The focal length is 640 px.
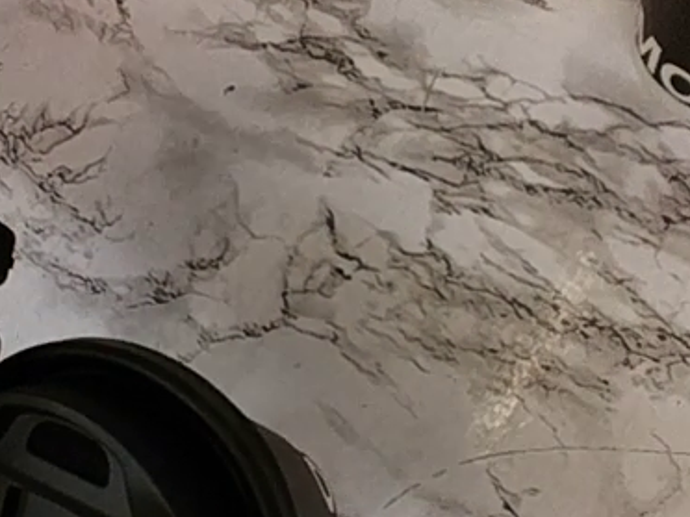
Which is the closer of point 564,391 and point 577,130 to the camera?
point 564,391

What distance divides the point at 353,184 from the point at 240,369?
0.268ft

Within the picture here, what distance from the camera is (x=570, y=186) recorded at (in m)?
0.23

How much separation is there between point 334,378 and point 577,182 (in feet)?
0.38

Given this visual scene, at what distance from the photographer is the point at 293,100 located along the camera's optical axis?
0.26m

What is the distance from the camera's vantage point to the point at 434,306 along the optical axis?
22.5 centimetres

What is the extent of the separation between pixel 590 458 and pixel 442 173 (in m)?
0.12

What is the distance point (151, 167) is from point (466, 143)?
13.1 cm

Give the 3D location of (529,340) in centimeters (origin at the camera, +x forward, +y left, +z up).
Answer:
(21.6, -6.4, -2.8)

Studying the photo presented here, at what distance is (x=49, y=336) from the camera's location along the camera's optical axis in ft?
0.81

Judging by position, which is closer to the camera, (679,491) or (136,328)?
(679,491)

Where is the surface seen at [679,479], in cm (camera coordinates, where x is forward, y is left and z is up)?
(19.1, -11.6, -7.4)

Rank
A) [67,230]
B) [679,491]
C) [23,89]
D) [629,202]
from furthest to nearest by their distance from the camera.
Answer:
[23,89] > [67,230] > [629,202] > [679,491]

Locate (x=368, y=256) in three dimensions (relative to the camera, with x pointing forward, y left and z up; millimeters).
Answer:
(235, -8, 1)

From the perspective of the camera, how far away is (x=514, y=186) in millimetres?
235

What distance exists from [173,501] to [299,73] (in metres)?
0.21

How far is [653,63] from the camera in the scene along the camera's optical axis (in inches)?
8.65

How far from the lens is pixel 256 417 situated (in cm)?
22.2

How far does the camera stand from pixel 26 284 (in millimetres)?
256

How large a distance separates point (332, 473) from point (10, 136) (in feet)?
0.73

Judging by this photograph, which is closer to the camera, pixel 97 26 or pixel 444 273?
pixel 444 273

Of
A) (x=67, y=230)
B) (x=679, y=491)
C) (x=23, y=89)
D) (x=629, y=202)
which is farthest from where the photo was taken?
(x=23, y=89)

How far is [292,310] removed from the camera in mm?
233
